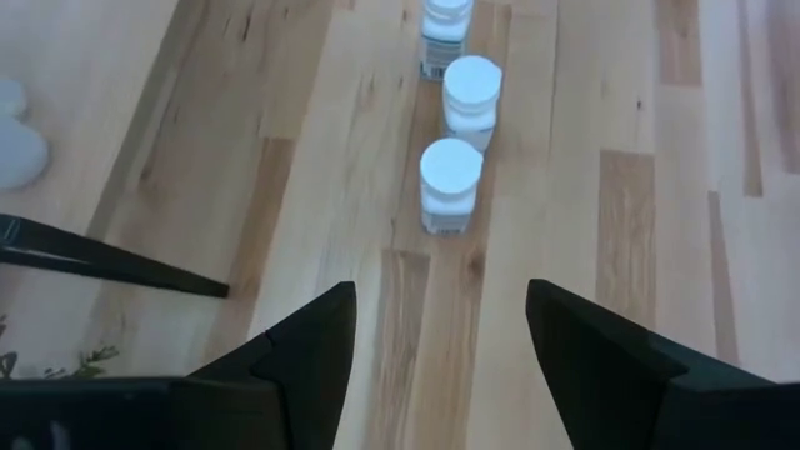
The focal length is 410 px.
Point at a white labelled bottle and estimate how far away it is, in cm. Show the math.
Position in the image: (445, 31)
Opposite edges: (422, 38), (467, 41)
Size in pixels = √((467 − 422)² + (41 − 38)²) = 45 px
Actual size ≈ 3.6 cm
Distance = focal length × actual size ÷ size in pixels = 410 × 3.6 ÷ 45 = 32.8 cm
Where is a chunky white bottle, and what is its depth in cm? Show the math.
Position in the image: (451, 164)
Opposite edges: (421, 186), (476, 186)
Size in pixels = 476 − 421 = 55 px
Actual size ≈ 3.5 cm
Distance = focal length × actual size ÷ size in pixels = 410 × 3.5 ÷ 55 = 26.1 cm
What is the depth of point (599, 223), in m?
0.328
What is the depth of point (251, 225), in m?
0.335
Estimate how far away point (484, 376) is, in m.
0.297
